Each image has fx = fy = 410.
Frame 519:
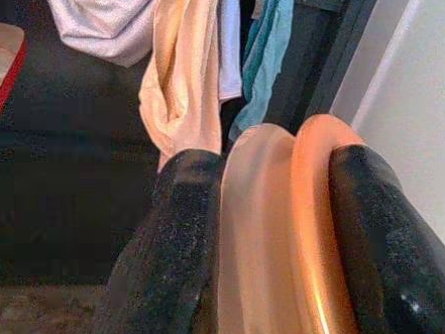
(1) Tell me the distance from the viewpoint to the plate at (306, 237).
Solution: approximately 69 millimeters
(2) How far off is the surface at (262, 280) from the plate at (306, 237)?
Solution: approximately 10 millimeters
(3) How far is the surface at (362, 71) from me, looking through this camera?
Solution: approximately 777 millimeters
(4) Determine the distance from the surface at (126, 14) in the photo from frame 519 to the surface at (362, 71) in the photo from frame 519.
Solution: approximately 519 millimeters
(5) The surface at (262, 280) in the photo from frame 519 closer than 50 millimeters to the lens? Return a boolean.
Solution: false
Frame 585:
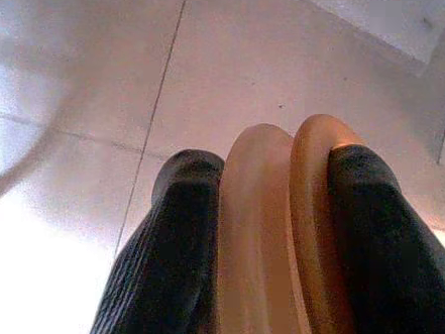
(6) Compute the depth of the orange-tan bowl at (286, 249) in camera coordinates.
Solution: approximately 71 millimeters
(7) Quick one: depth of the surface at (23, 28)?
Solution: approximately 592 millimeters
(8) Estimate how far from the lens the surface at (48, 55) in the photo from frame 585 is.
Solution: approximately 599 millimeters
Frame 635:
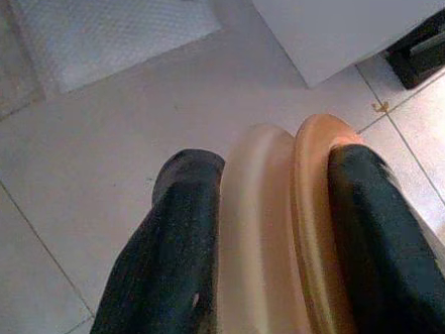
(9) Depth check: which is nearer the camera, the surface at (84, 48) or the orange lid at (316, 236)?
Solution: the orange lid at (316, 236)
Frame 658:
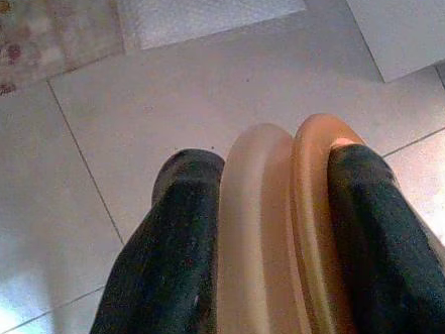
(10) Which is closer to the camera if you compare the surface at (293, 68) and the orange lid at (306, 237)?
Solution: the orange lid at (306, 237)
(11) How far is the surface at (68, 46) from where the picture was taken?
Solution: approximately 655 millimeters
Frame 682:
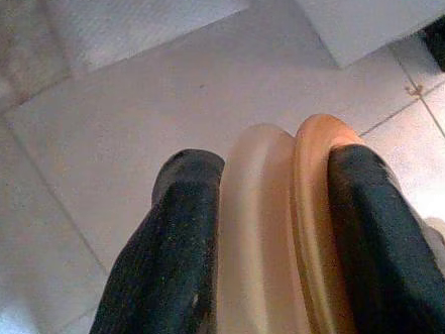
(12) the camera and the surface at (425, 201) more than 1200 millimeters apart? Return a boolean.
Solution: false
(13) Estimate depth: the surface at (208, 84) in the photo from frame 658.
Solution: approximately 655 millimeters
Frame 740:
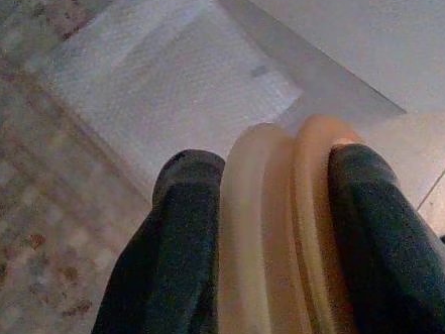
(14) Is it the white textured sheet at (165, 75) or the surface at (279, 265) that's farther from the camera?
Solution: the white textured sheet at (165, 75)
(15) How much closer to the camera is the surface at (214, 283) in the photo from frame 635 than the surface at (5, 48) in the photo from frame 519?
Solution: 338 millimeters
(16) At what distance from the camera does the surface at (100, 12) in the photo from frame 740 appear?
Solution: approximately 642 millimeters
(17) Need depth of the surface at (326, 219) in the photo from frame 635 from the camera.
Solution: approximately 75 millimeters
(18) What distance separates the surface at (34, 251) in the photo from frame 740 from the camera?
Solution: approximately 675 millimeters
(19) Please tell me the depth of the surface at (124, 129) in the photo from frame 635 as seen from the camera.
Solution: approximately 660 millimeters
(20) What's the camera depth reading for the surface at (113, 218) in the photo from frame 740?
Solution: approximately 663 millimeters
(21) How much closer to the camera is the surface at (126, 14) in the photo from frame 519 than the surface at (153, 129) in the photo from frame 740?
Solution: 229 millimeters
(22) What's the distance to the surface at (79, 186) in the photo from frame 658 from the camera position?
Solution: approximately 657 millimeters
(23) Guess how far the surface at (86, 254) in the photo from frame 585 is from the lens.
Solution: approximately 622 millimeters
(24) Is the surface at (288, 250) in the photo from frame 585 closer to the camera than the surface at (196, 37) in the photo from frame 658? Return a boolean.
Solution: true
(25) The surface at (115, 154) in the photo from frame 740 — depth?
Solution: approximately 654 millimeters
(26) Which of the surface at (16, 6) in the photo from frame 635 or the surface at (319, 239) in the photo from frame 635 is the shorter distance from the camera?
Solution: the surface at (319, 239) in the photo from frame 635
